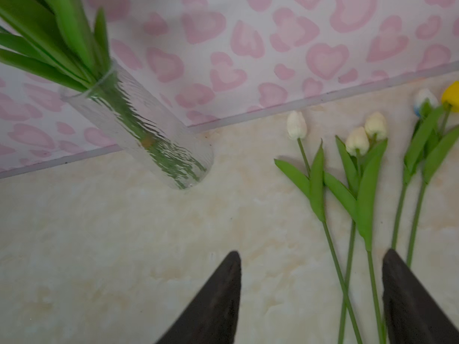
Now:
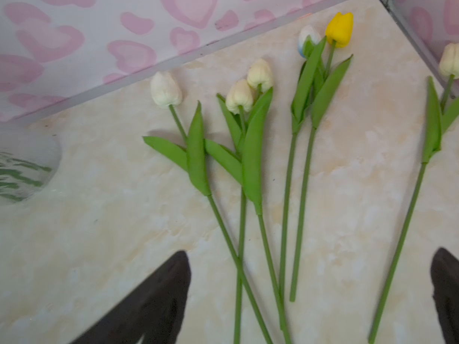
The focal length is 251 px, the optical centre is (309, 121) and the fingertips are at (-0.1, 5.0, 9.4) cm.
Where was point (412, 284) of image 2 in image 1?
out of view
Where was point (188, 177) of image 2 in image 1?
[308, 201]
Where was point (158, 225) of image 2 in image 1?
[278, 236]
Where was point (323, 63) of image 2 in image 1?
[437, 124]
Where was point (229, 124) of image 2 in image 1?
[345, 163]
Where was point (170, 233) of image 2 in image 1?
[287, 245]
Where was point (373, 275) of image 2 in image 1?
out of view
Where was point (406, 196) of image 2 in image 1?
out of view
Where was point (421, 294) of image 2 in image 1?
out of view
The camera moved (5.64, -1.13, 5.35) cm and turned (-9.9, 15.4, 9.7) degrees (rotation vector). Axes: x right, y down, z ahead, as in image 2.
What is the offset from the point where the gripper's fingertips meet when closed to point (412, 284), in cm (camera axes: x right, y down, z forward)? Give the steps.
Same point in image 1: out of view, so can't triangulate
Estimated depth ≈ 23.5 cm
Right of the camera ≈ 9.7 cm
Down from the camera ≈ 14.3 cm
From the fingertips = (right, down, depth) − fingertips = (9.7, 14.3, 23.5) − (-0.1, 5.0, 9.4) = (9.8, 9.3, 14.1) cm
Between the fingers? no
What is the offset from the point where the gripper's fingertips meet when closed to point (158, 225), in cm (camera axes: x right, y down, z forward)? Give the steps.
Same point in image 1: (278, 236)
Lens distortion: small
Corrected for the turn = (278, 236) rotated by (9.9, -15.4, -9.7) degrees = (227, 201)
Parallax in x = 227 − 158 = 69 px
Pixels from centre = 227 − 309 = -82 px
Depth = (focal length × move right − pixels from centre × move ahead) ÷ parallax = (251 × 5.64 − (-82) × 5.35) ÷ 69 = (1415.64 − (-438.7)) ÷ 69 = 1854.34 ÷ 69 = 26.9 cm
Right of the camera ≈ -16.1 cm
Down from the camera ≈ 10.5 cm
From the fingertips = (right, down, depth) − fingertips = (-16.1, 10.5, 26.9) − (-0.1, 5.0, 9.4) = (-16.0, 5.5, 17.5) cm
Between the fingers? no
